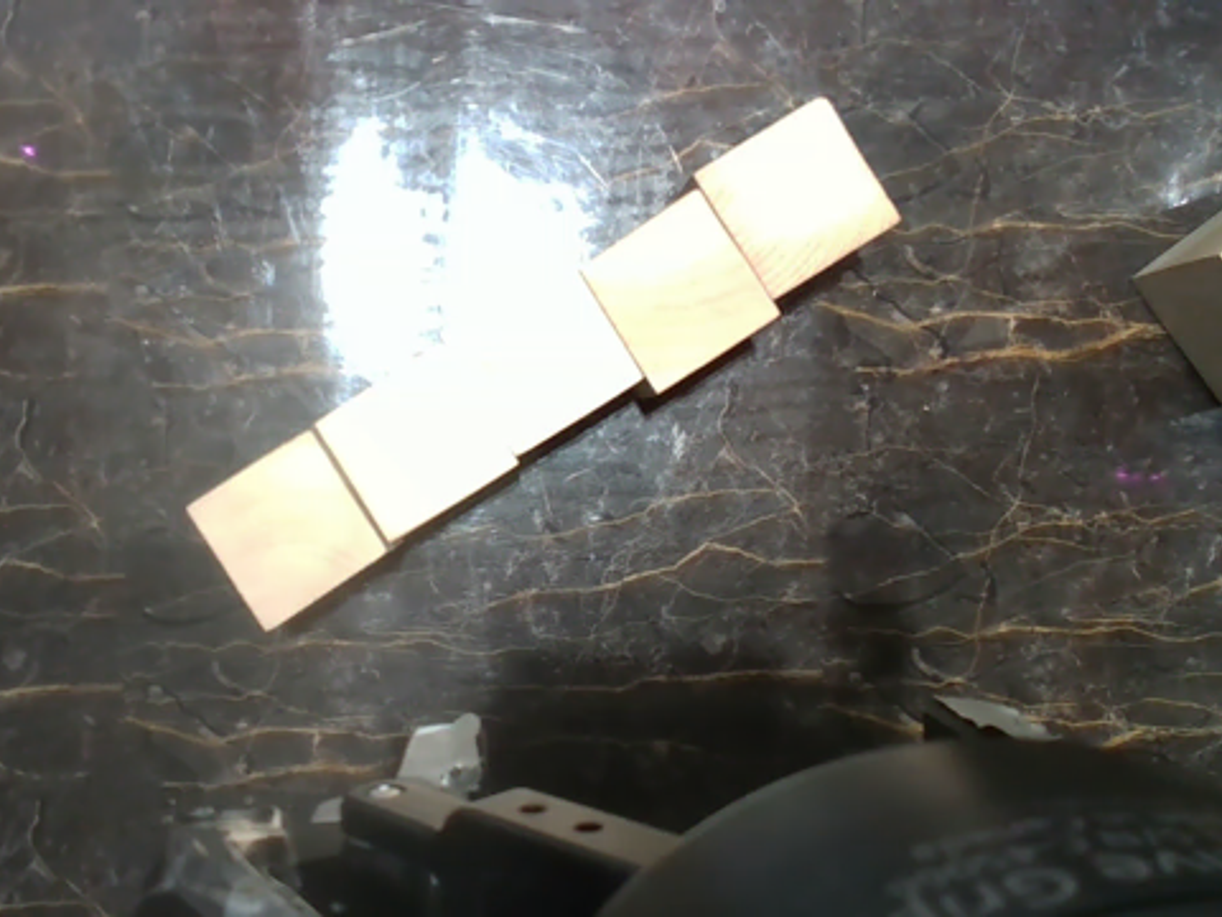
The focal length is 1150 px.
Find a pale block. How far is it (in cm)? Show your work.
Pixel: (675, 284)
Edges: (637, 230), (719, 356)
Apparent size = √((719 − 637)² + (356 − 230)²) = 150 px
Actual size ≈ 4.9 cm
Depth = focal length × actual size / apparent size = 1150 × 4.9 / 150 = 37.6 cm
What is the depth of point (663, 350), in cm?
37.4
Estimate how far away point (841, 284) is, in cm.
42.3
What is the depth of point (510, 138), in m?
0.42
